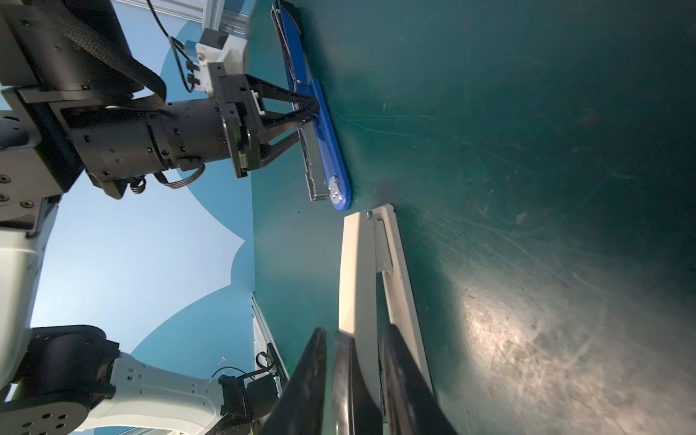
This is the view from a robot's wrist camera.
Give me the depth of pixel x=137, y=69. Approx. 18.2 cm.
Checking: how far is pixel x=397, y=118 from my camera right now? Approx. 18.9 cm.
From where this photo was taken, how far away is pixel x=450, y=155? Approx. 15.1 cm.
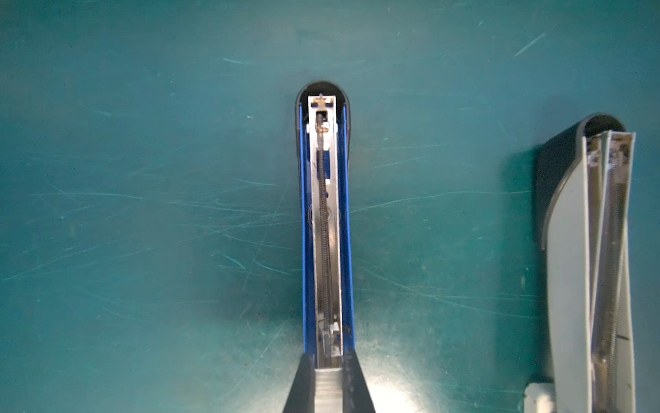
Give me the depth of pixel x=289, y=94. Approx. 14.0 cm.
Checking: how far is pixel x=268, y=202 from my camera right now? Approx. 13.6 cm.
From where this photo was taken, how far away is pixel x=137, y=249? Approx. 13.3 cm.
